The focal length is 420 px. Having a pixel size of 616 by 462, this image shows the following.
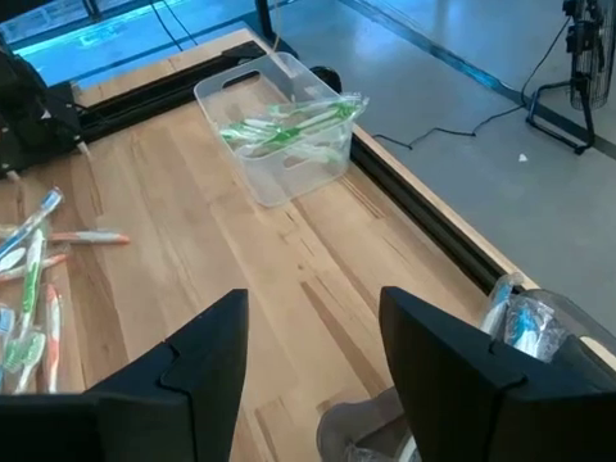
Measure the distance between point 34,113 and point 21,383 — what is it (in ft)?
1.297

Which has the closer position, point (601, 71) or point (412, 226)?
point (412, 226)

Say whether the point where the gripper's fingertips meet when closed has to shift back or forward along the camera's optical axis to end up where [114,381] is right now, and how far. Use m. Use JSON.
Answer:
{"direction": "back", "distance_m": 0.051}

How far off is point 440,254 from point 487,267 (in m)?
0.046

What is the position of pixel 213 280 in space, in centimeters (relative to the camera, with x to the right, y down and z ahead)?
(-9.9, 5.2, 42.8)

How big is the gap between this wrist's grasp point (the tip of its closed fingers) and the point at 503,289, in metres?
0.236

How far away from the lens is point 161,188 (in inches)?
20.99

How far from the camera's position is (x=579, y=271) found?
1340 millimetres

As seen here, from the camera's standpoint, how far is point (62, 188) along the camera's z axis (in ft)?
1.827

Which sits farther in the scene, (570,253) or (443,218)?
(570,253)

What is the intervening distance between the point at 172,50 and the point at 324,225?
273.7 centimetres

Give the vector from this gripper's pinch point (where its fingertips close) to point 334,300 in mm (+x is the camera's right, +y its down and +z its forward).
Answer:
(21, 48, 288)

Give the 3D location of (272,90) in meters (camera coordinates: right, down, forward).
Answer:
(-0.055, -0.217, 0.638)

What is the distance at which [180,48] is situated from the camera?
2.751 m

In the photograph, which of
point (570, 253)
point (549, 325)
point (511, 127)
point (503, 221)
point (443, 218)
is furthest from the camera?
point (511, 127)

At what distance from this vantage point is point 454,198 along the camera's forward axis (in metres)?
1.591

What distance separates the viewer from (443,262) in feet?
1.352

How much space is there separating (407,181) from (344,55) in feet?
7.031

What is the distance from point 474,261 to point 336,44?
2.384 meters

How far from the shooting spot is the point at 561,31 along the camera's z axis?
2214mm

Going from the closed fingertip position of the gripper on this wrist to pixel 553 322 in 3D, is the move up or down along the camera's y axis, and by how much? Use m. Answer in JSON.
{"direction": "down", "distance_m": 0.041}

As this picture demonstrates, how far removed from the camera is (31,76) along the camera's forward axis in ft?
1.802

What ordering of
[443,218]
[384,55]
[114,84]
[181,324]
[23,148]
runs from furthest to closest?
[384,55]
[114,84]
[23,148]
[443,218]
[181,324]

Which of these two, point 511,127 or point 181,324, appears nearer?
point 181,324

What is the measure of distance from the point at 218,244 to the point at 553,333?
321 mm

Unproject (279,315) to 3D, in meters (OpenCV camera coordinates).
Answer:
(-0.028, 0.080, 0.394)

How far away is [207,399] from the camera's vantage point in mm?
65
